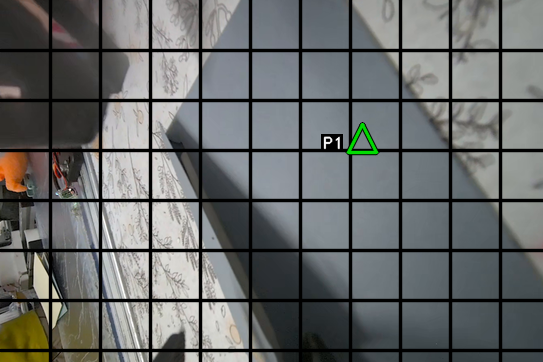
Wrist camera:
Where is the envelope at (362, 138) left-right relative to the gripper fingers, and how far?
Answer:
Maybe 3.5 centimeters right.
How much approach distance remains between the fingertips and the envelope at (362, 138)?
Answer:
I'd say 1.6 centimeters.
